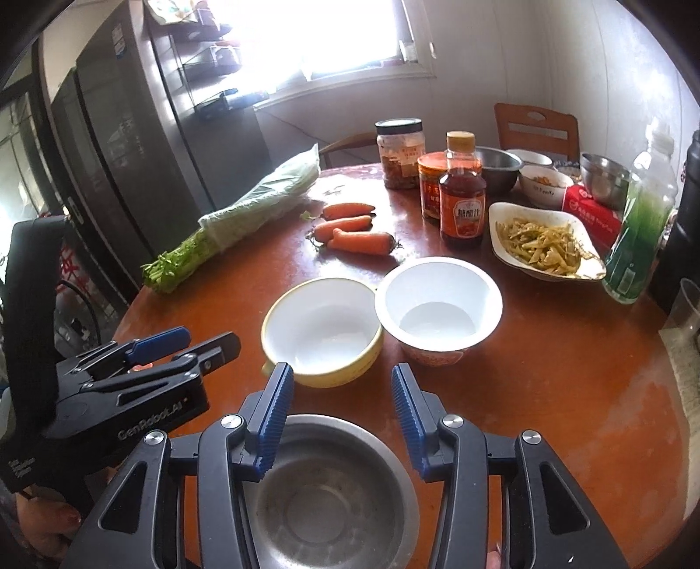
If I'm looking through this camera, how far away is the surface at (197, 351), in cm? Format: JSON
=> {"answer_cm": 14.1}
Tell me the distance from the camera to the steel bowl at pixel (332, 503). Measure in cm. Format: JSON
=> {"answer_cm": 16.2}
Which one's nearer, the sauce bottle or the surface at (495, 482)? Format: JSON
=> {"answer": "surface at (495, 482)"}
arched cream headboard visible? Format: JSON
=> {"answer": false}
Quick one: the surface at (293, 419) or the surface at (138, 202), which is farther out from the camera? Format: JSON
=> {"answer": "surface at (138, 202)"}
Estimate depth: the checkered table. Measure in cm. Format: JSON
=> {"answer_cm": null}
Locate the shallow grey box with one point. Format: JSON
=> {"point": null}
